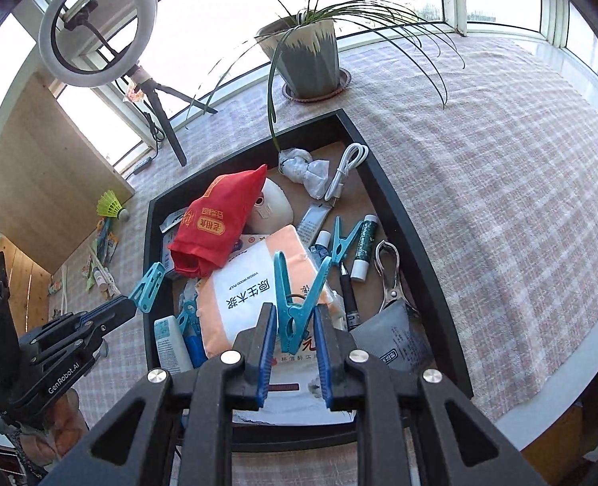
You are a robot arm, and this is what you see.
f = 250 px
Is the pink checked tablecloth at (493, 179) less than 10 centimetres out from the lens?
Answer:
nope
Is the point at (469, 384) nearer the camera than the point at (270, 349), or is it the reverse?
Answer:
the point at (270, 349)
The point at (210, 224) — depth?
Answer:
~20.9 centimetres
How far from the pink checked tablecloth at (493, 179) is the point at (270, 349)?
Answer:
~32.3 centimetres
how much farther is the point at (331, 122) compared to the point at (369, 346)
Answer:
~10.9 centimetres
